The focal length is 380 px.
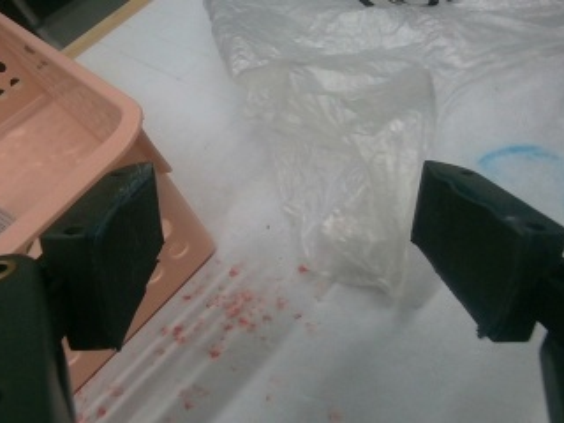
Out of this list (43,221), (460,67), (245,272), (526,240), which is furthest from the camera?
(460,67)

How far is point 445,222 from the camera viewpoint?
0.098 metres

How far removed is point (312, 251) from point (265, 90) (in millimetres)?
125

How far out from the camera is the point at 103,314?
7.3cm

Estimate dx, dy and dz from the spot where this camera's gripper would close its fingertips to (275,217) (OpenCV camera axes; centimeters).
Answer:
(-0.4, 0.7, 7.9)

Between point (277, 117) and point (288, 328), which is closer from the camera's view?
point (288, 328)

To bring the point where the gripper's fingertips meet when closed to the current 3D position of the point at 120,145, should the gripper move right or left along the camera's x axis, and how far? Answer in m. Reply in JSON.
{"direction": "left", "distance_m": 0.049}

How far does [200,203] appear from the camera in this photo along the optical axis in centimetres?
20.5

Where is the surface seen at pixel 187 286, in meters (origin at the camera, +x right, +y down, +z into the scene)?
(-0.044, 0.035, 0.177)

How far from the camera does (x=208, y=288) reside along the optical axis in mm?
174

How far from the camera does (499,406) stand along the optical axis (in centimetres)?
12.1

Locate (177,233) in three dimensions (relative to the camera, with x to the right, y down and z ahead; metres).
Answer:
(-0.044, 0.009, 0.157)

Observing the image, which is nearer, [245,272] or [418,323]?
[418,323]

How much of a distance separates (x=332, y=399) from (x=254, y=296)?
51 millimetres

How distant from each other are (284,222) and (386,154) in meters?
0.061

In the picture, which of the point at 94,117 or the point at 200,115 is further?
the point at 200,115

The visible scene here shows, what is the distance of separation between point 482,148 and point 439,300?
0.077 m

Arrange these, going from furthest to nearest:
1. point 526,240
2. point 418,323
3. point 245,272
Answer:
point 245,272
point 418,323
point 526,240

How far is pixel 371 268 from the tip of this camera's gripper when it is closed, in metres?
0.067

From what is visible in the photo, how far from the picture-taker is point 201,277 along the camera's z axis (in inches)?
7.00

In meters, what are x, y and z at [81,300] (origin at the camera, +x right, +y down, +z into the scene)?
(-0.039, 0.017, 0.072)

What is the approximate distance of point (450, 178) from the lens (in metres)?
0.098

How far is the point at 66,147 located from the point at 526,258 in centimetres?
29.1

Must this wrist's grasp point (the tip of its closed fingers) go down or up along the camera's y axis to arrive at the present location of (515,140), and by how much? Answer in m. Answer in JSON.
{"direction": "up", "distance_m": 0.028}

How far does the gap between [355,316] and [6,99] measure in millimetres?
334

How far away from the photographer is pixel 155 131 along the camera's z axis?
0.841 ft

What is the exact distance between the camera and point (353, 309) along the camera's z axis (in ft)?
0.493
